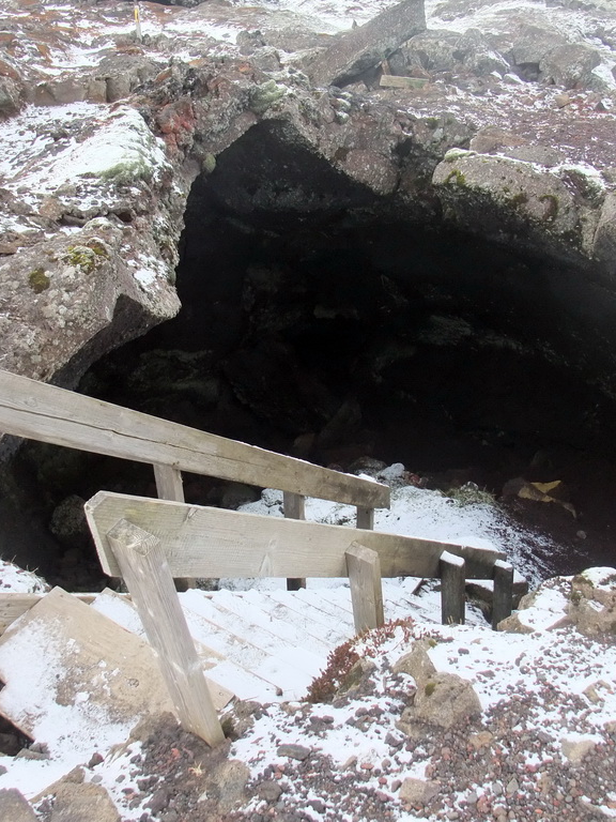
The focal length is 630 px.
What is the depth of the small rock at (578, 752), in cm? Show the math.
Opposite edges: (560, 747), (595, 747)
Real size ≈ 11.8 cm
Size in pixels = 595 - 560 = 35 px
Distance from the camera = focal length * real size / size in pixels = 630 * 11.8 / 35 = 212.4 cm
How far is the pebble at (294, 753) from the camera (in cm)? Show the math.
Opposite edges: (277, 748), (310, 755)
Real size ≈ 11.3 cm
Size in pixels = sqrt((310 - 277)^2 + (755 - 748)^2) = 34 px
Distance from the camera = focal length * real size / size in pixels = 630 * 11.3 / 34 = 209.4 cm
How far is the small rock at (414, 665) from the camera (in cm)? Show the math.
Opposite edges: (422, 641), (394, 673)
Real size ≈ 15.9 cm
Size in pixels = sqrt((422 - 394)^2 + (673 - 641)^2) = 43 px
Distance from the camera = focal length * real size / size in pixels = 630 * 15.9 / 43 = 233.0 cm
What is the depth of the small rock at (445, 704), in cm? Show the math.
Opposite edges: (403, 711), (481, 711)
Real size ≈ 27.7 cm
Size in pixels = 481 - 403 = 78 px
Distance from the camera = focal length * real size / size in pixels = 630 * 27.7 / 78 = 223.7 cm
